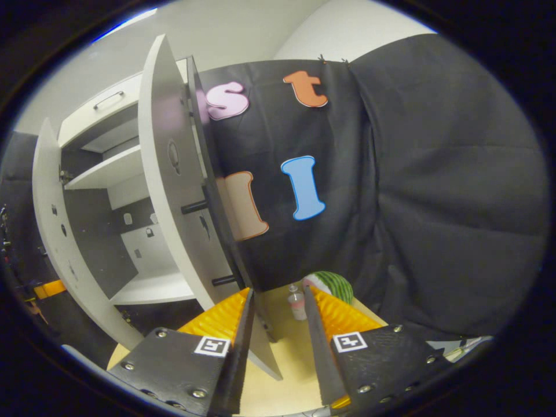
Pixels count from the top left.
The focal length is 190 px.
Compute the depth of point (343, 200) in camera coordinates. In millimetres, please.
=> 595 mm
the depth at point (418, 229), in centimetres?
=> 46.2 cm
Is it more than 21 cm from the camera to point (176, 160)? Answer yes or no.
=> no
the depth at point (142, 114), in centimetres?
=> 9.3 cm
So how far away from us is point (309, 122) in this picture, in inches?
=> 22.2 in
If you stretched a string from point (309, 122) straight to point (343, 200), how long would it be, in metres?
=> 0.320 m
